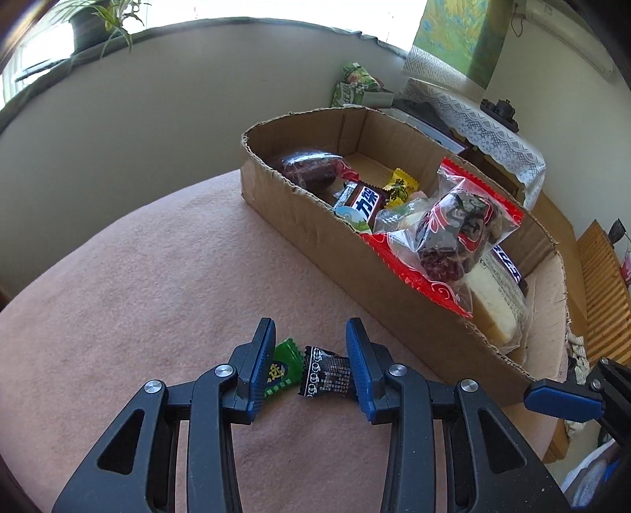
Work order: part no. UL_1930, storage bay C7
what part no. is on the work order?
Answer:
The part number is UL_1930.
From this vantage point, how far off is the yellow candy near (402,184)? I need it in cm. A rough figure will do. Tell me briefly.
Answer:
About 21 cm.
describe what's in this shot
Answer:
A gripper's dark jaws with blue tips are near two small wrapped candies on a pink surface, beside an open cardboard box of packaged snacks in a room with a window.
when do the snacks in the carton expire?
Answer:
I can't tell the expiry date from this photo.
